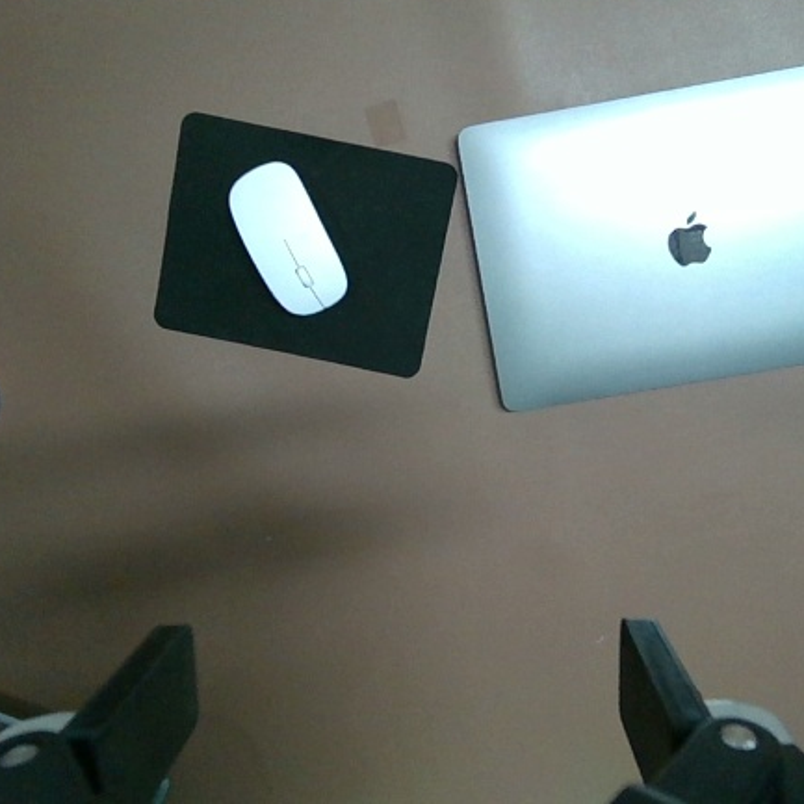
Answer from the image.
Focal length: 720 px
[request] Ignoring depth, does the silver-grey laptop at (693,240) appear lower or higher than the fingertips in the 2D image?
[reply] higher
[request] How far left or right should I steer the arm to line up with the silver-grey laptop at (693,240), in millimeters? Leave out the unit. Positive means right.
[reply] +181
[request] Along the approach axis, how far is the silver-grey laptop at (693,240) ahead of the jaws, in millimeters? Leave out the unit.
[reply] 368
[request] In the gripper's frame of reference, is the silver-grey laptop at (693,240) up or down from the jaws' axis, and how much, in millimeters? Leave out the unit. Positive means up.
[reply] +122
